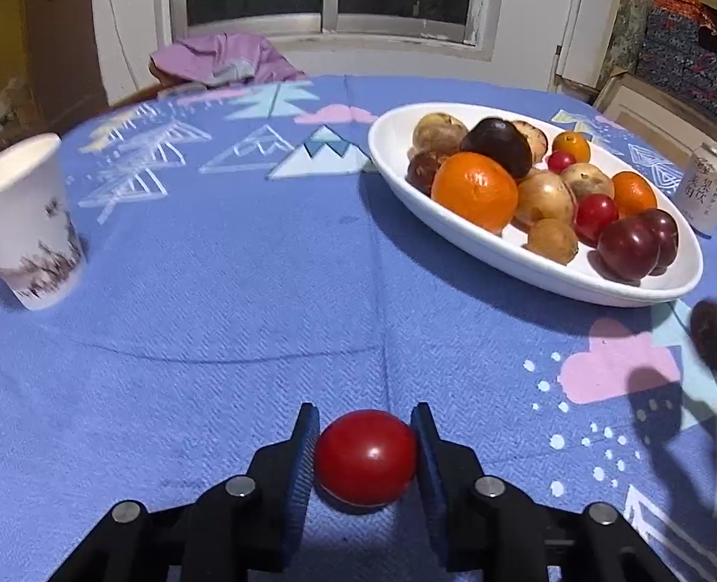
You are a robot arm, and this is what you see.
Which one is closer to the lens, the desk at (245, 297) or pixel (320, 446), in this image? pixel (320, 446)
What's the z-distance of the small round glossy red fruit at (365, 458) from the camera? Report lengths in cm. 9.6 centimetres
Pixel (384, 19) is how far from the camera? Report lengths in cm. 113.7 centimetres
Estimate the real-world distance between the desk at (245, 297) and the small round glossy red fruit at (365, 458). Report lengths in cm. 10.8 centimetres
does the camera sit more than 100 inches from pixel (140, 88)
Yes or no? no
